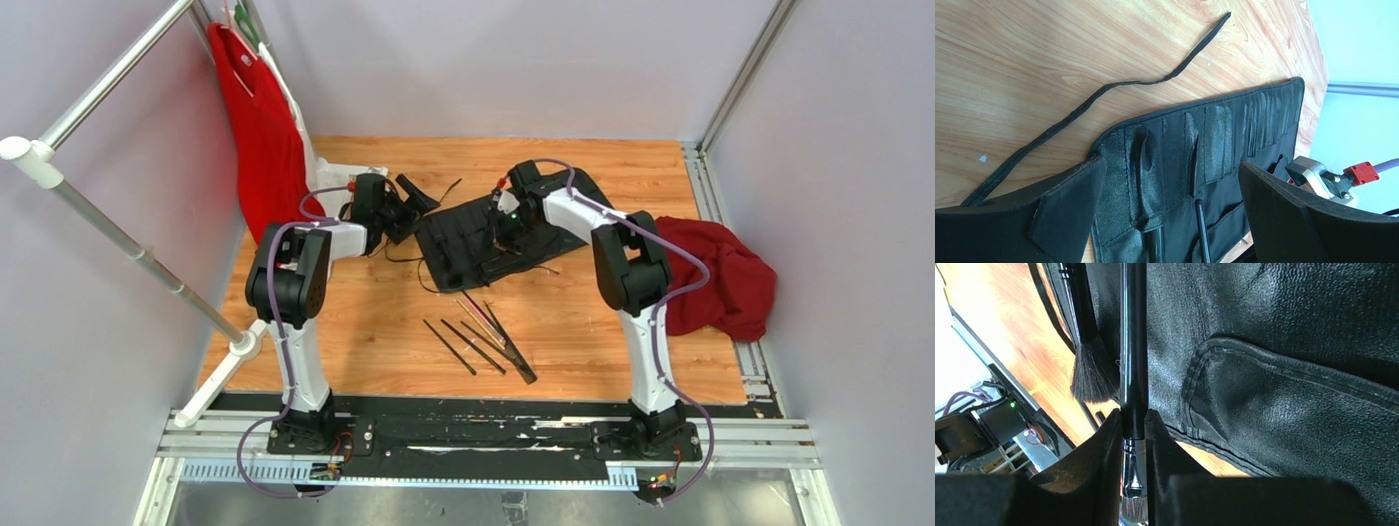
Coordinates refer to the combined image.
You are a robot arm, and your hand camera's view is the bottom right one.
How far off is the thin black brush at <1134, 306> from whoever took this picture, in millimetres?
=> ~115 millimetres
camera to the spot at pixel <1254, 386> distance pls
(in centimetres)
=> ~12.5 centimetres
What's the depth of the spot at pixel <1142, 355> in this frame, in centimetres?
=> ~12.5 centimetres
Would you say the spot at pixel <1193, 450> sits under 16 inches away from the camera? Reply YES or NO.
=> YES
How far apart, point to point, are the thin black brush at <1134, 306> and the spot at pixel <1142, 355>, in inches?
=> ~0.8 inches
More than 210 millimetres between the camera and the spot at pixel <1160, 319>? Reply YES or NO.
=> NO
